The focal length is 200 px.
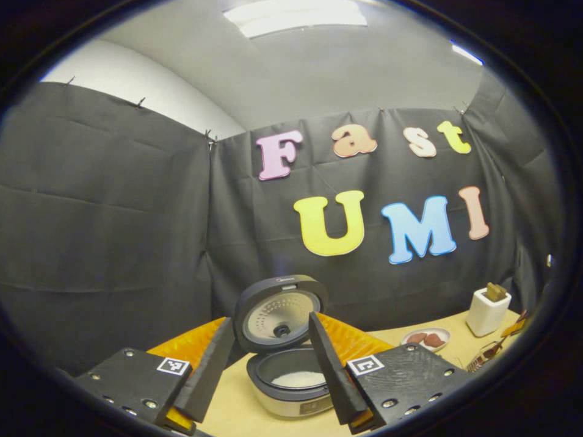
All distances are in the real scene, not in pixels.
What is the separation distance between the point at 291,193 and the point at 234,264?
53.4cm

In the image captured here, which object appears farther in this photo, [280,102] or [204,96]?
[280,102]

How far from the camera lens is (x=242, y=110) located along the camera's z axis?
2.55 m

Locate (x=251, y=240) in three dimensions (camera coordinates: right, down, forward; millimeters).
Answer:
(-210, 132, 1013)

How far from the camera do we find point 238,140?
1.24 metres

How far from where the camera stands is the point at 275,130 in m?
1.18

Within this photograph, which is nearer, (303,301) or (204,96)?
(303,301)

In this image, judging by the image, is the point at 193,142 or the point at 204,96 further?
the point at 204,96

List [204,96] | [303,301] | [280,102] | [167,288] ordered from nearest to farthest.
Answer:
[303,301] < [167,288] < [204,96] < [280,102]

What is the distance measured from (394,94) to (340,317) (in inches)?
119.19

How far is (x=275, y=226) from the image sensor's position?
999 millimetres

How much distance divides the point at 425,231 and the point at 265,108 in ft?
9.30

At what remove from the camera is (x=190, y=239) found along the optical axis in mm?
960

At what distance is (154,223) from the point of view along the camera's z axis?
0.76 metres

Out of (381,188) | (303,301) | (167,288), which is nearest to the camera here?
(303,301)

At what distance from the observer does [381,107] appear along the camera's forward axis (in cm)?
102.0

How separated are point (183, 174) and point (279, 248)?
0.76m

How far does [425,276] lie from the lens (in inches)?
29.40

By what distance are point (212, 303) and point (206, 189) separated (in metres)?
0.82

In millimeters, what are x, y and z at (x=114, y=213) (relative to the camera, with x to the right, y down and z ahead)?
(-736, -25, 566)

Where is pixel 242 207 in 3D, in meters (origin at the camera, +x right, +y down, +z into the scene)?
(-0.280, -0.069, 1.079)

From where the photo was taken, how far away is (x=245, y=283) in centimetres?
96.4

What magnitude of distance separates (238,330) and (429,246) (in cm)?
90.6
